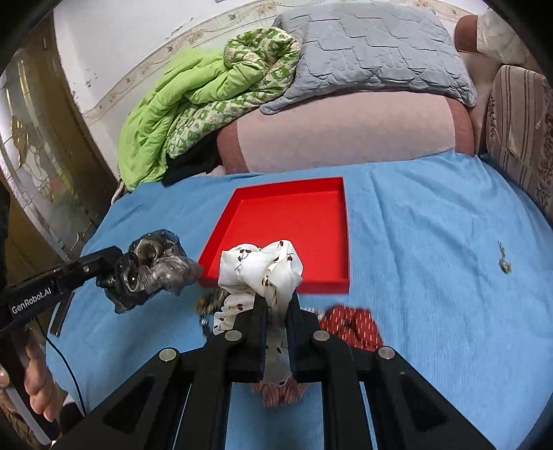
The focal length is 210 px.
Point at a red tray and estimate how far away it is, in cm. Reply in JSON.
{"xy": [306, 213], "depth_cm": 38.8}
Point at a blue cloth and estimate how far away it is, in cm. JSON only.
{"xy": [429, 221], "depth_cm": 28.8}
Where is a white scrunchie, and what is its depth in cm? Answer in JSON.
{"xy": [271, 271], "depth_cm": 10.7}
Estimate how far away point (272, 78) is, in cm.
43.2
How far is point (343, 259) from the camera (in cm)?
29.7
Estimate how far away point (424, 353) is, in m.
0.167
